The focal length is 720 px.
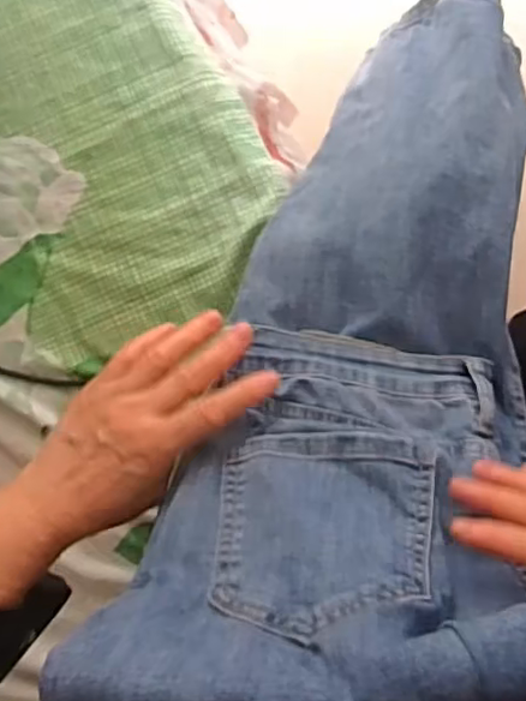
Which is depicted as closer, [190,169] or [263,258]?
[263,258]

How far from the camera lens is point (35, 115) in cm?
59.7

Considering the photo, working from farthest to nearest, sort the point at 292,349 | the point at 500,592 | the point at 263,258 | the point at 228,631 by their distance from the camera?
the point at 263,258 > the point at 292,349 > the point at 500,592 > the point at 228,631

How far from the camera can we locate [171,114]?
583 mm

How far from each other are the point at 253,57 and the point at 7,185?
0.565 meters

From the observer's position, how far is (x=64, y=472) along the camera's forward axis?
426 mm

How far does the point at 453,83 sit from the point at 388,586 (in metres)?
0.374

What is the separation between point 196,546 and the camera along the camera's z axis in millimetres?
397

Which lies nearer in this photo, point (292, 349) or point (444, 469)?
point (444, 469)

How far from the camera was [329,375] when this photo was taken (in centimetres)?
46.2

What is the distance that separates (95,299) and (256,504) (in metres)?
0.260

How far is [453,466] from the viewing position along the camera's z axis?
41.3 centimetres

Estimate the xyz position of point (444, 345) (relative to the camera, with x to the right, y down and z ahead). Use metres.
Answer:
(0.127, -0.004, 0.495)

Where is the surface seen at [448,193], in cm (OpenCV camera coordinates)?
(12.9, -10.8, 49.3)

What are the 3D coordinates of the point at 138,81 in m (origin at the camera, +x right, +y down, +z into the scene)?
(-0.096, -0.211, 0.586)

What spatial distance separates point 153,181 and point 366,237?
0.190m

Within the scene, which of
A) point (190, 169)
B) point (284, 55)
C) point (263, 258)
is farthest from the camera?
point (284, 55)

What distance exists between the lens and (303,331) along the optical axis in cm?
48.8

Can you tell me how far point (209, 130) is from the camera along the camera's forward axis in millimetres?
582

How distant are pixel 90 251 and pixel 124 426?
213 mm

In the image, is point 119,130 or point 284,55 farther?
point 284,55

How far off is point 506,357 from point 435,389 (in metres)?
0.067

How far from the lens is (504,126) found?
50.9cm
